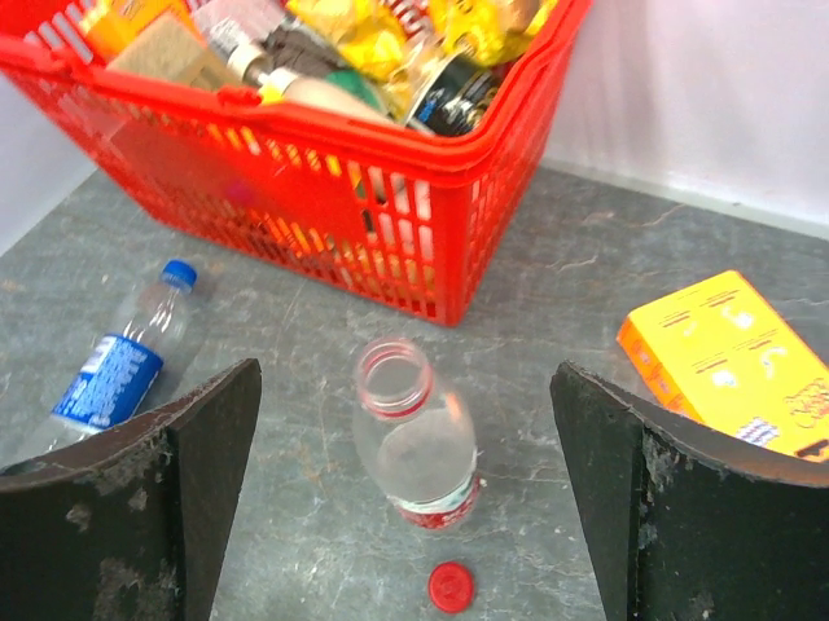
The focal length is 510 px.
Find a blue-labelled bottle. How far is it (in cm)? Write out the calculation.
Location: (113, 381)
Endpoints: (89, 356), (145, 394)
Span in the image = √((145 − 89)² + (394 − 356)²) = 68 px
True span ≈ 5.4 cm
Distance = focal length × true span ÷ span in the image = 510 × 5.4 ÷ 68 = 40.5 cm
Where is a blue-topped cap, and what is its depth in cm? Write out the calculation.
Location: (179, 274)
Endpoints: (164, 267), (194, 282)
Span in the image = √((194 − 164)² + (282 − 267)²) = 34 px
True span ≈ 3.0 cm
Distance = focal length × true span ÷ span in the image = 510 × 3.0 ÷ 34 = 45.0 cm
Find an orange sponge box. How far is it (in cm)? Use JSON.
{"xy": [718, 356], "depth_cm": 38.4}
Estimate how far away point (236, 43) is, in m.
0.532
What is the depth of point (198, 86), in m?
0.425
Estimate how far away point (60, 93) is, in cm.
39.0
